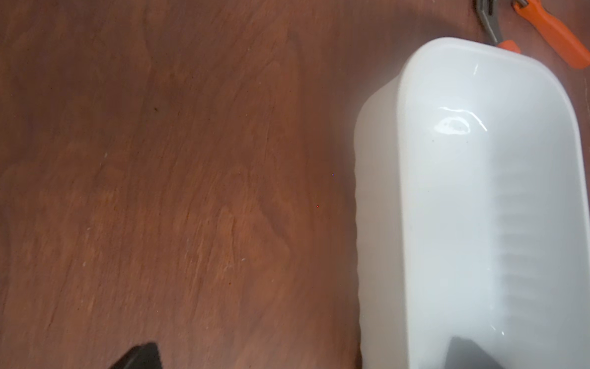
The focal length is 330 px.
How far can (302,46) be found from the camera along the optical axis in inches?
9.01

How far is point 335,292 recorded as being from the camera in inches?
8.96

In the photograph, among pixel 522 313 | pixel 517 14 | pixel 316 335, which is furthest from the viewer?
pixel 517 14

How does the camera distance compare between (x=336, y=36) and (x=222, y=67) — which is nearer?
(x=222, y=67)

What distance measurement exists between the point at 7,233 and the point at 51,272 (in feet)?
0.085

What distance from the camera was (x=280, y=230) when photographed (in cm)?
21.6

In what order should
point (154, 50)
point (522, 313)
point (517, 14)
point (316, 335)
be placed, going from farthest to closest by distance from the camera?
point (517, 14)
point (522, 313)
point (316, 335)
point (154, 50)

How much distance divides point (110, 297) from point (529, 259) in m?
0.281

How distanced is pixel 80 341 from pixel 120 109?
112 mm

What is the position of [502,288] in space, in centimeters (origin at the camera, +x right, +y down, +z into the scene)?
(16.5, 7.7, 26.5)

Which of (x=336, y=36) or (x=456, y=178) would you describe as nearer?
(x=336, y=36)

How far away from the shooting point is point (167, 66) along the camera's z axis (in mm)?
196

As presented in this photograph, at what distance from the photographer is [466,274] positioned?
0.881 feet

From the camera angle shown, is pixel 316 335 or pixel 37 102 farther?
pixel 316 335

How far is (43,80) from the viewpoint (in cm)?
17.3

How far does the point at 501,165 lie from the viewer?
27.1 cm

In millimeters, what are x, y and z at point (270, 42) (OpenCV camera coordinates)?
(-16, -90, 220)

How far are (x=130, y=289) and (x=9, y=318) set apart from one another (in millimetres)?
50

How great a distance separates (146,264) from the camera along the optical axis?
0.612ft

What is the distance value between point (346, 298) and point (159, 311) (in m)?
0.116

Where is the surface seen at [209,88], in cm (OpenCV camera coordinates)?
(-5.2, -5.6, 20.4)

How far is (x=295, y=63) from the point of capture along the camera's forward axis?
0.742 feet

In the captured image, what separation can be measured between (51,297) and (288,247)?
0.123 metres
